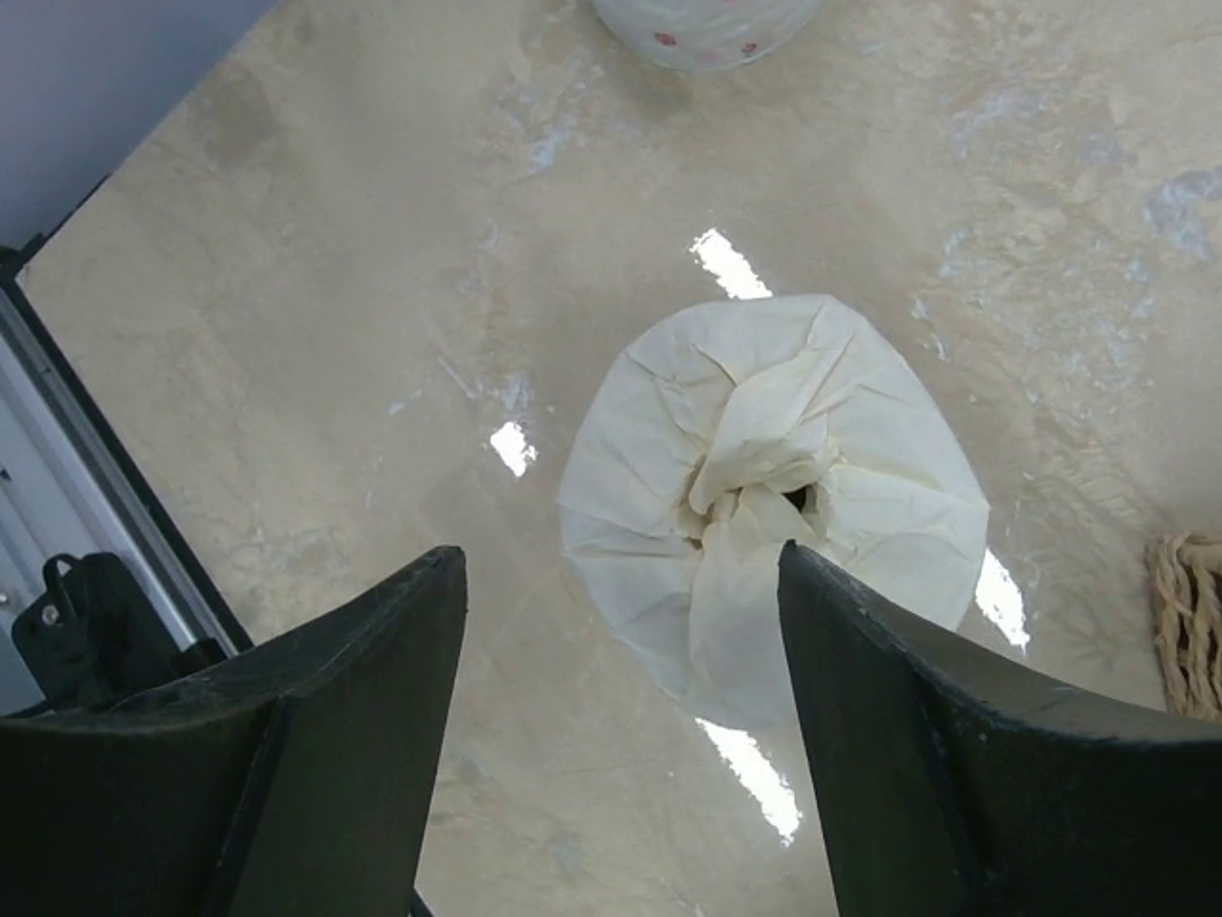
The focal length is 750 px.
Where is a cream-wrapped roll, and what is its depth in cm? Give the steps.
Pixel: (749, 411)
Edge pixels: (589, 591), (934, 406)
Size in pixels = sqrt((934 - 589)**2 + (591 - 406)**2) = 391 px
Actual size ~ 10.2 cm
Depth = focal length * actual size / size in pixels = 750 * 10.2 / 391 = 19.6 cm
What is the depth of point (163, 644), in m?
0.359
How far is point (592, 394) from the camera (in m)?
0.323
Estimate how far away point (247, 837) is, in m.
0.066
